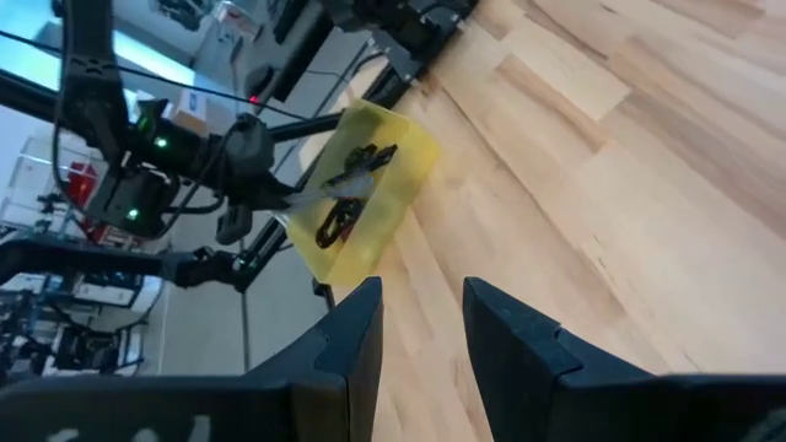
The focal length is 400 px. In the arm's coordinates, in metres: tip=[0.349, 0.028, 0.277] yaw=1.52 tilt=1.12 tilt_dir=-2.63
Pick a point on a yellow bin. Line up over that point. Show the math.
Yellow bin: at (342, 263)
Where the gripper would land: (704, 383)
Error right in the picture ≈ -0.351 m
Error up in the picture ≈ 0.182 m
Picture right, in the arm's axes = (cos(yaw), sin(yaw)) = (cos(1.52), sin(1.52)) = (0.051, 0.999)
Picture up, in the arm's axes = (-sin(yaw), cos(yaw)) = (-0.999, 0.051)
Move = error right · picture right + error up · picture up = -0.351 · (0.051, 0.999) + 0.182 · (-0.999, 0.051) = (-0.200, -0.341) m
Target = tip + move = (0.349, 0.028) + (-0.200, -0.341) = (0.149, -0.313) m
Distance to move = √((-0.200)² + (-0.341)²) = 0.395 m
Lined up before moving (within 0.02 m)? 0.395 ≥ 0.02, so no
